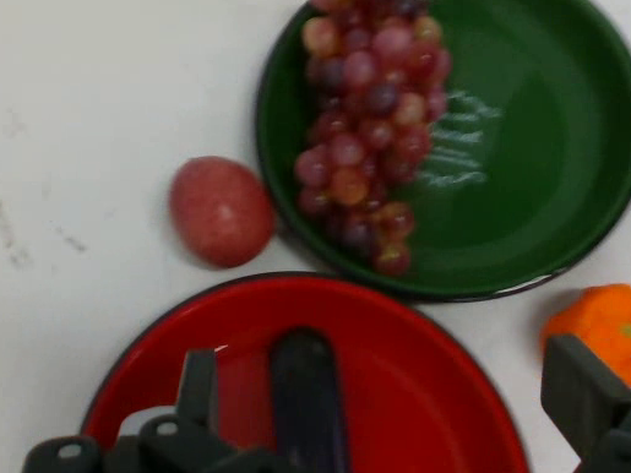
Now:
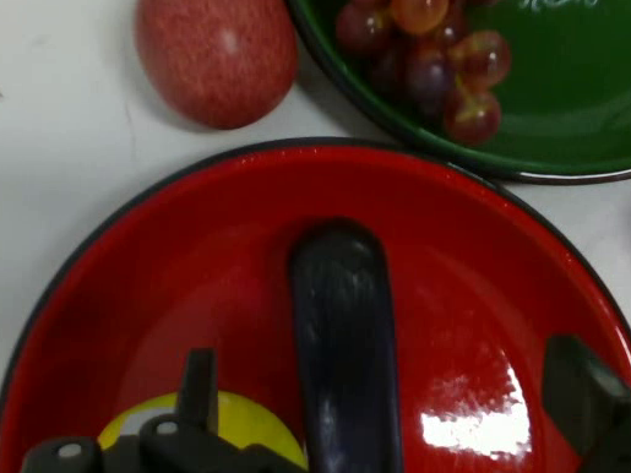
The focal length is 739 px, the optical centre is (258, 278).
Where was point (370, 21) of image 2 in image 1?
[318, 198]
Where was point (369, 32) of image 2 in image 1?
[318, 205]
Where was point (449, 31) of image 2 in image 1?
[374, 202]
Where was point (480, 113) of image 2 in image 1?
[395, 255]
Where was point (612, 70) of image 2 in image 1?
[496, 225]
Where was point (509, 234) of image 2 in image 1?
[417, 336]
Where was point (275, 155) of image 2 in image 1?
[257, 283]
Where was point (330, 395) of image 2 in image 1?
[297, 447]
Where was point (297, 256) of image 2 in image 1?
[272, 351]
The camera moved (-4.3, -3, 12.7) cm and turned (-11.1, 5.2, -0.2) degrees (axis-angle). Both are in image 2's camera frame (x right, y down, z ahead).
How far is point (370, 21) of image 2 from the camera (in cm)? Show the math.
Match in image 1: (318, 198)
Lens distortion: small
Corrected for the turn = (318, 198) rotated by (11.1, -5.2, 0.2) degrees = (252, 49)
Parallax in x = 252 - 370 = -118 px
Pixels from centre = 252 - 258 = -6 px
Depth = (focal length * move right - pixels from centre * move ahead) / parallax = (739 * (-4.3) - (-6) * 12.7) / (-118) = (-3177.7 - (-76.2)) / (-118) = -3101.5 / (-118) = 26.3 cm
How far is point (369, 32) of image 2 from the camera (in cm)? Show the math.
Match in image 1: (318, 205)
Lens distortion: small
Corrected for the turn = (318, 205) rotated by (11.1, -5.2, 0.2) degrees = (252, 56)
Parallax in x = 252 - 369 = -117 px
Pixels from centre = 252 - 258 = -6 px
Depth = (focal length * move right - pixels from centre * move ahead) / parallax = (739 * (-4.3) - (-6) * 12.7) / (-117) = (-3177.7 - (-76.2)) / (-117) = -3101.5 / (-117) = 26.5 cm
